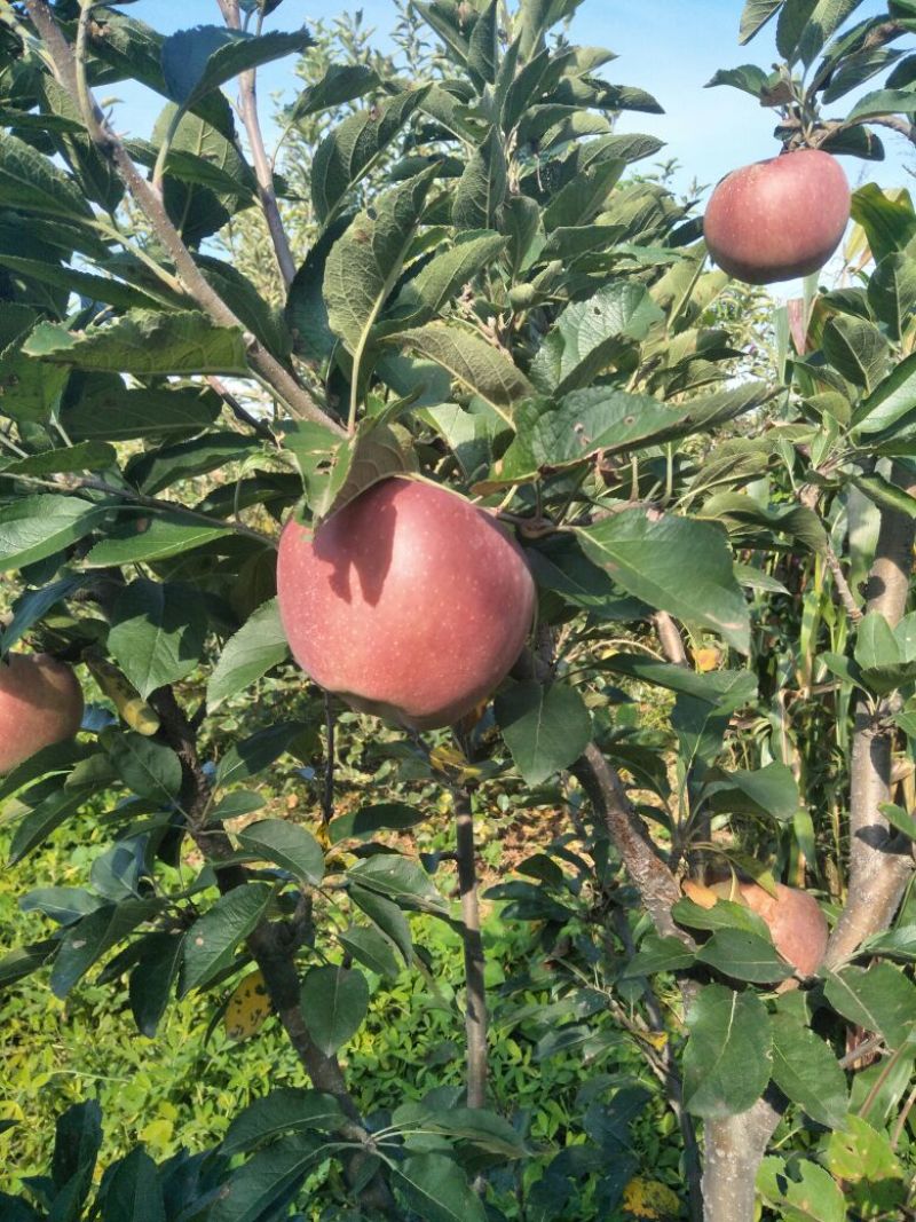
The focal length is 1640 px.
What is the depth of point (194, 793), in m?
0.706
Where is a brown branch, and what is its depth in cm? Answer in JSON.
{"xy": [263, 936], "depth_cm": 70.4}
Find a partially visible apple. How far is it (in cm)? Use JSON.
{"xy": [404, 601], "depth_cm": 53.2}
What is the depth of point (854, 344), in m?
0.692
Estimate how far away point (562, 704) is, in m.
0.601
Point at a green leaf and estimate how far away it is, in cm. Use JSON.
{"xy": [610, 426], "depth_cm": 51.3}
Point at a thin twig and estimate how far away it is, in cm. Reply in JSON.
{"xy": [472, 951], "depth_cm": 73.4}
